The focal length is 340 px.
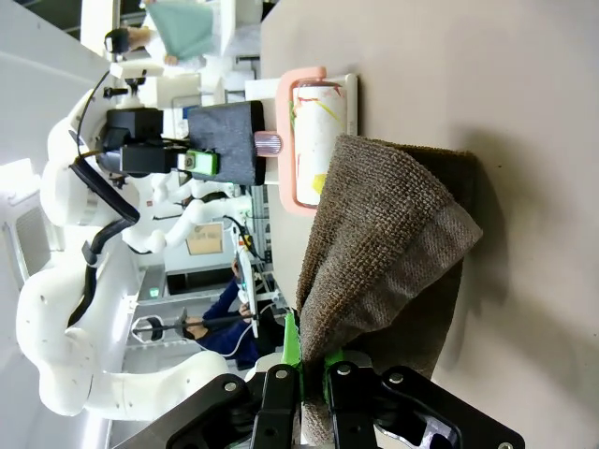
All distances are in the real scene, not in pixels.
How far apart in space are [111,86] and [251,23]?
118.7 centimetres

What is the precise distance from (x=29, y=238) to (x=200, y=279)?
11.390 feet

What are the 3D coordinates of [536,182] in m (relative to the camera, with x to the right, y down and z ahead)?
(0.108, -0.022, 0.129)

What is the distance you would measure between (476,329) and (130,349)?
4.87 meters

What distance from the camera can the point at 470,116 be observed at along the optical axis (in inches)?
6.49

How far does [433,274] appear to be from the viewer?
0.12 m

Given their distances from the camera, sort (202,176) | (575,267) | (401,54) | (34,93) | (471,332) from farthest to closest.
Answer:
(34,93) > (202,176) > (401,54) > (471,332) > (575,267)

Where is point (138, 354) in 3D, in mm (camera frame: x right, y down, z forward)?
(-2173, 1651, 4048)

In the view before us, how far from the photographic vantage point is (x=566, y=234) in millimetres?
115

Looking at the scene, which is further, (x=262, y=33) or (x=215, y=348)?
(x=215, y=348)

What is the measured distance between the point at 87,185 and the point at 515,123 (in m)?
0.44

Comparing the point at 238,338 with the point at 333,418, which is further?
the point at 238,338

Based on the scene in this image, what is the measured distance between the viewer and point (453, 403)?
8.1 centimetres

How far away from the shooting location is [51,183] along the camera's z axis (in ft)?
1.14

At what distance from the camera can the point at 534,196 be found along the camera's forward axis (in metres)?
0.13

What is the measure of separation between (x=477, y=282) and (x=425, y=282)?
0.08m

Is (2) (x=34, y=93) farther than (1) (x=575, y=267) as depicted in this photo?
Yes

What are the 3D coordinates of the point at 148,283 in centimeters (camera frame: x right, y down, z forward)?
(-254.3, 88.3, 532.9)

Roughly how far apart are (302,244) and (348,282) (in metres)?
0.43

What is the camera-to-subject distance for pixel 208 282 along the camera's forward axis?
5586 mm

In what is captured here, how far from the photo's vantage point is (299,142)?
0.29 meters

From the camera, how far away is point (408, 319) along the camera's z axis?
0.15 meters

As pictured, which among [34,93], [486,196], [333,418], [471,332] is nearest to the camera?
[333,418]
